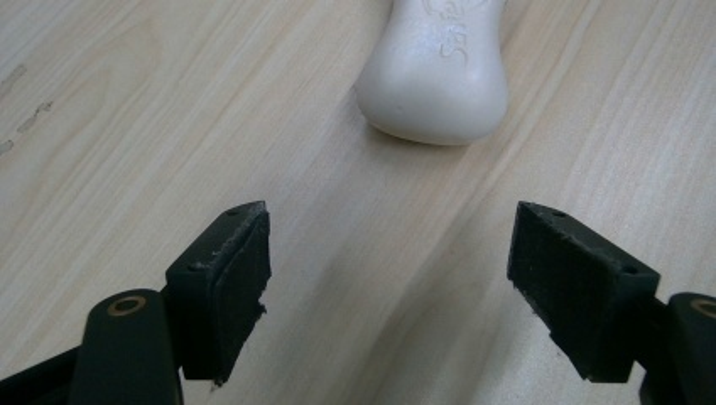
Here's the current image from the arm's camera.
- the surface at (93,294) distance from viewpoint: 141 millimetres
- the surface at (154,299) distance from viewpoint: 66 millimetres
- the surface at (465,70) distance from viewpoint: 117 millimetres
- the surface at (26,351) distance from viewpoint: 138 millimetres
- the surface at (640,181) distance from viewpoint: 133 millimetres
